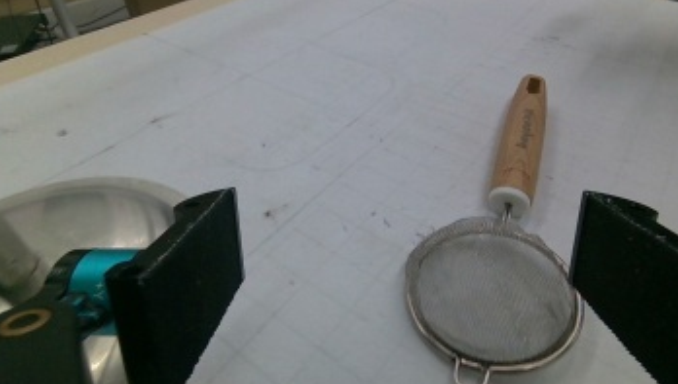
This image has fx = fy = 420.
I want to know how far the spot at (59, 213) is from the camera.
about 20.8 cm
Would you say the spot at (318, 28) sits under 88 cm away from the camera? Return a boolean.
true
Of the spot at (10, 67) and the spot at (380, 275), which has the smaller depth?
the spot at (380, 275)
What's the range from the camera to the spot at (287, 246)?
about 19.9 cm
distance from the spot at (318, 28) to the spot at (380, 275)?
about 27.6 cm
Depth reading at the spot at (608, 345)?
about 15.7 cm
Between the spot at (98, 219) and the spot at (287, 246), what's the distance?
about 9.0 cm
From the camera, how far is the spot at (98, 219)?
about 20.4 cm
